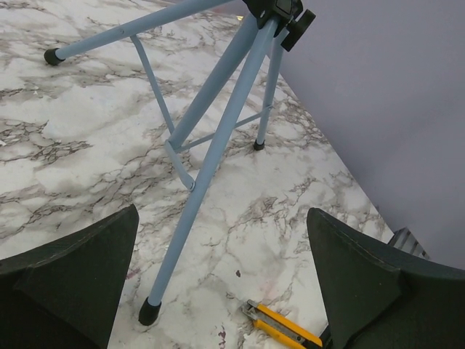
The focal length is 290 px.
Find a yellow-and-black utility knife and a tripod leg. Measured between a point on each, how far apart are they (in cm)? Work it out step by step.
Yellow-and-black utility knife: at (286, 332), depth ≈ 36.9 cm
Tripod leg: at (152, 305), depth ≈ 28.5 cm
Difference across the image ≈ 16.7 cm
Depth difference = 36.9 − 28.5 = 8.4 cm
Total distance = √(difference across the image² + depth difference²) = √(16.7² + 8.4²) = 18.7 cm
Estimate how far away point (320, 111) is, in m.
0.768
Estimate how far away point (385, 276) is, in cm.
7.3
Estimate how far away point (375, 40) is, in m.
0.637
